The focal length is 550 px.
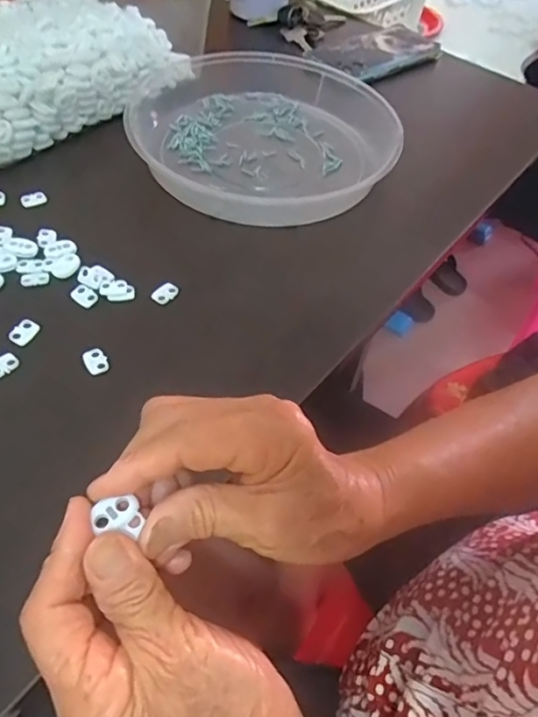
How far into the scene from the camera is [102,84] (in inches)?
19.51

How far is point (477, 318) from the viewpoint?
1.465m

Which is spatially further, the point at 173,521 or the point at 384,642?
the point at 384,642

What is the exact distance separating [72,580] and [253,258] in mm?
277

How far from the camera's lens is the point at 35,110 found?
465mm

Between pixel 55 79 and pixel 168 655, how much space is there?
461 millimetres

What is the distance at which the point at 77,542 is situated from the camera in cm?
21.5

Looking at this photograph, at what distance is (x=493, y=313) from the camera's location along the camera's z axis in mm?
1484

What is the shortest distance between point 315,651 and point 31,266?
0.424 m

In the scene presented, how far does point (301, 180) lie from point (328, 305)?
0.127m

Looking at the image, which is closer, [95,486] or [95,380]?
[95,486]

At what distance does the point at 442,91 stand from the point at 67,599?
70.2 centimetres

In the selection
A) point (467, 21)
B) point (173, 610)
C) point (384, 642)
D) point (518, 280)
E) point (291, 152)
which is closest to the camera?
point (173, 610)

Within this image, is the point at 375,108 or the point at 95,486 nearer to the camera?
the point at 95,486

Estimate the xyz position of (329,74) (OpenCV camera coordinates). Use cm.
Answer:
(5.9, -27.9, 54.0)

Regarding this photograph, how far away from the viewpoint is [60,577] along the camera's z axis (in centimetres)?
20.5

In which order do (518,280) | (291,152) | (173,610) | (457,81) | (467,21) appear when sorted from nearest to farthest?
(173,610)
(291,152)
(457,81)
(467,21)
(518,280)

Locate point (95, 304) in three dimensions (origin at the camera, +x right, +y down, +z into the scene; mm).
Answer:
(-119, -37, 377)

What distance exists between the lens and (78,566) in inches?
8.27

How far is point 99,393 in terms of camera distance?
0.335 meters

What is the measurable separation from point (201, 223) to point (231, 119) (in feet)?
0.528

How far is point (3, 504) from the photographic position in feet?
0.976

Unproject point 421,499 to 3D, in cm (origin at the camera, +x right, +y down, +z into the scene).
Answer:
(7.3, 6.7, 26.3)
